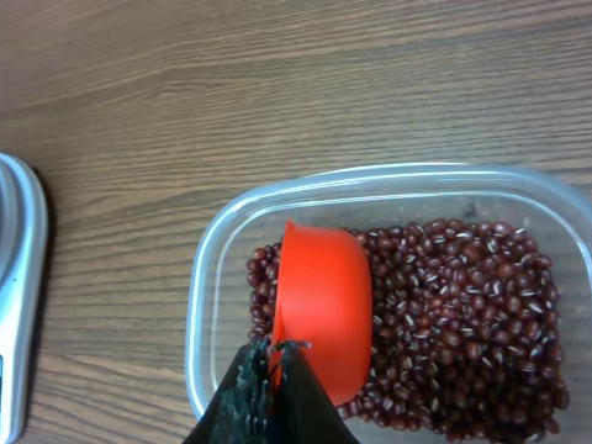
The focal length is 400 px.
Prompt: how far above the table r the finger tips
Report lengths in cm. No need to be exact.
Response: The drop is 13 cm.

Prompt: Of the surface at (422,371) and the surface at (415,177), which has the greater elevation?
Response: It's the surface at (415,177).

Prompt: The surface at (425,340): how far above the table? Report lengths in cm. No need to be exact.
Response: It's 2 cm up.

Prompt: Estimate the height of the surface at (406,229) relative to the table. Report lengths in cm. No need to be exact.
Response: It's 3 cm up.

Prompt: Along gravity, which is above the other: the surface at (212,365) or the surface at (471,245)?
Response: It's the surface at (212,365).

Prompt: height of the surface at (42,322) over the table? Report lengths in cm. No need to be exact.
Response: It's 0 cm up.

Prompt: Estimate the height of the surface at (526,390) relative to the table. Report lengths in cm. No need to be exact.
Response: It's 3 cm up.

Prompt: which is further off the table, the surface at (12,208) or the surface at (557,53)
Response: The surface at (12,208) is higher.

